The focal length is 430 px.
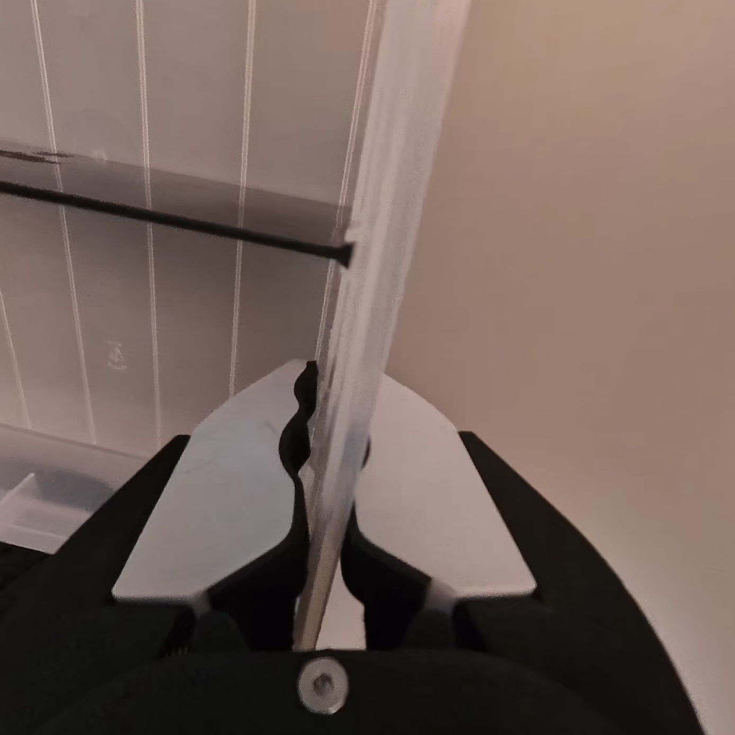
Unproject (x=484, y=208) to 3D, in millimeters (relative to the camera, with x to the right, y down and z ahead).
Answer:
(37, -51, 146)

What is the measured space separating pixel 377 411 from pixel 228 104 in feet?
0.365

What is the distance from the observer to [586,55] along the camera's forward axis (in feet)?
0.424

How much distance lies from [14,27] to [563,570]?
211mm

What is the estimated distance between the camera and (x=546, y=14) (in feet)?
0.413

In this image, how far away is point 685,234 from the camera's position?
14.6 cm

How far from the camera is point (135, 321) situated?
0.559 feet

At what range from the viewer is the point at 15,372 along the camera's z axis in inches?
7.28

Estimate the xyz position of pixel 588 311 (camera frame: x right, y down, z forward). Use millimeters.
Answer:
(76, -18, 158)

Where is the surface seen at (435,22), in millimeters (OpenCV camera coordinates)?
(6, -35, 47)

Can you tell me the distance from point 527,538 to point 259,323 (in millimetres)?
127

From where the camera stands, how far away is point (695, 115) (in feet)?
0.439

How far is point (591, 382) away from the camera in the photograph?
0.554 feet

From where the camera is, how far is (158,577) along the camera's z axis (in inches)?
2.43

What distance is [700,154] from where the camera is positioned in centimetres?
13.7
